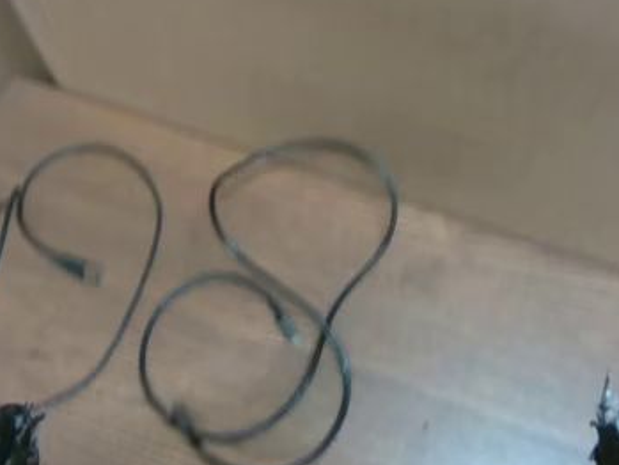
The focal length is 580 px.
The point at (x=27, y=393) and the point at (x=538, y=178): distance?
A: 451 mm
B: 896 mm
A
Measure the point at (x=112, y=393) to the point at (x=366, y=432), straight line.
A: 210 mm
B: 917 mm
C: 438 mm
A
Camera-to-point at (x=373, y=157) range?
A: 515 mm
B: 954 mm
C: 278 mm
A
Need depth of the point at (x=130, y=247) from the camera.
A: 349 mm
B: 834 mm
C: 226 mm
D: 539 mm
D
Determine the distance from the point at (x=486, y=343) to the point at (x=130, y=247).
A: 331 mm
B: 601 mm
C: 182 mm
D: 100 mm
A
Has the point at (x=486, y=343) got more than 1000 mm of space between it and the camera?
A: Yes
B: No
B
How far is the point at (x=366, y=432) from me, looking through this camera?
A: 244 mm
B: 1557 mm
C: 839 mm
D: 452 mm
D
